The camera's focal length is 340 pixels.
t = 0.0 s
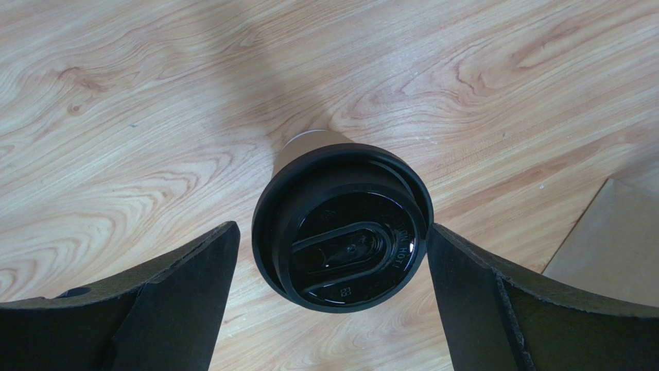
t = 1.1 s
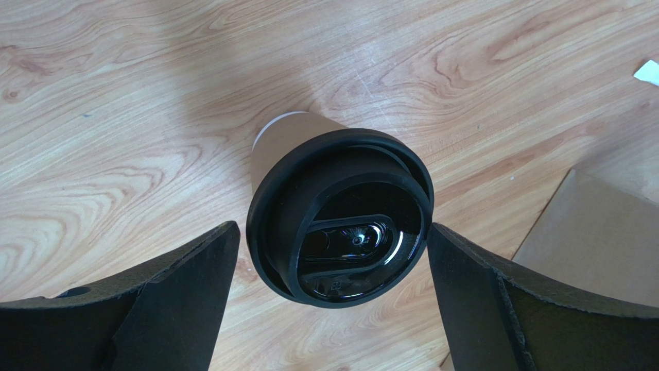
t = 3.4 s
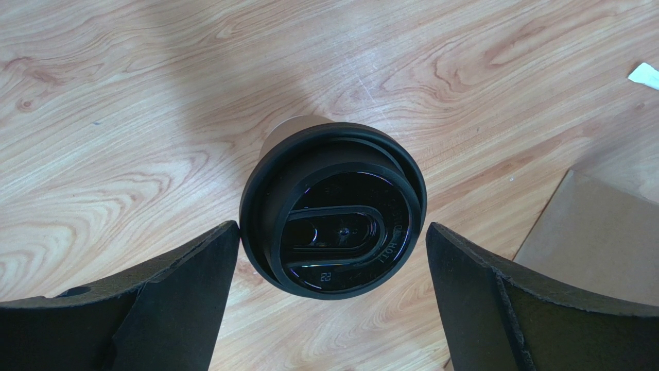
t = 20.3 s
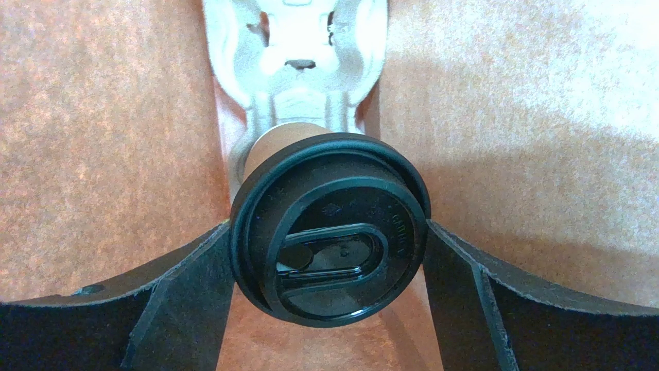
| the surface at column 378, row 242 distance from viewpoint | 12.7 centimeters |
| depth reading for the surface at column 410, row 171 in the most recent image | 13.0 centimeters |
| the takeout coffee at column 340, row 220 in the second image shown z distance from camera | 12.3 centimeters |
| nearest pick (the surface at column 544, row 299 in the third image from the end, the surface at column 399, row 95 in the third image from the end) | The surface at column 544, row 299 in the third image from the end |
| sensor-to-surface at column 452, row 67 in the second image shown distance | 23.2 centimeters |
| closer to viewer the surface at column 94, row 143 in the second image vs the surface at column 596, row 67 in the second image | The surface at column 94, row 143 in the second image |
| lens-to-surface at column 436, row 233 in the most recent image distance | 13.0 centimeters |
